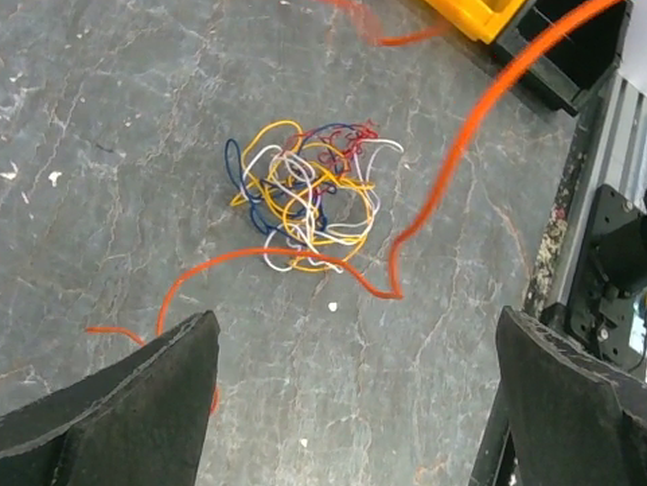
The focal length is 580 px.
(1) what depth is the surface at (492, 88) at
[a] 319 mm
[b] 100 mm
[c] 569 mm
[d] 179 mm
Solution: c
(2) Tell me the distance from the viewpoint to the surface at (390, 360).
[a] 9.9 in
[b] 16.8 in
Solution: b
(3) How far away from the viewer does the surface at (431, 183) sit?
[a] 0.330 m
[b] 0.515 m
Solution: b
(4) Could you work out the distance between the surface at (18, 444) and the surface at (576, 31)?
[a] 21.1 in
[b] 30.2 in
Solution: b
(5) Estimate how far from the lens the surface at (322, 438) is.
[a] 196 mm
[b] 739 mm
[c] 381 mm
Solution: c
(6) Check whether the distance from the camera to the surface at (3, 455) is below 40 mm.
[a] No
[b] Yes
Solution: a
